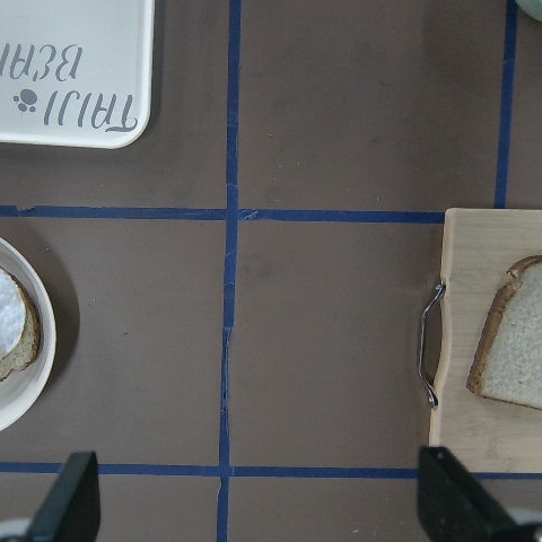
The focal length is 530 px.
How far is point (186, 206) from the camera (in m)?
0.464
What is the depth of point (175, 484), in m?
0.492
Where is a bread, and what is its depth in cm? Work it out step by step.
Position in the image: (523, 366)
Endpoints: (520, 260), (520, 404)
Size in the image = 404 - 260 = 144 px
Actual size ~ 12.8 cm
Distance from the camera = focal length * actual size / size in the image = 530 * 12.8 / 144 = 47.1 cm
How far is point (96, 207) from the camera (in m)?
0.464
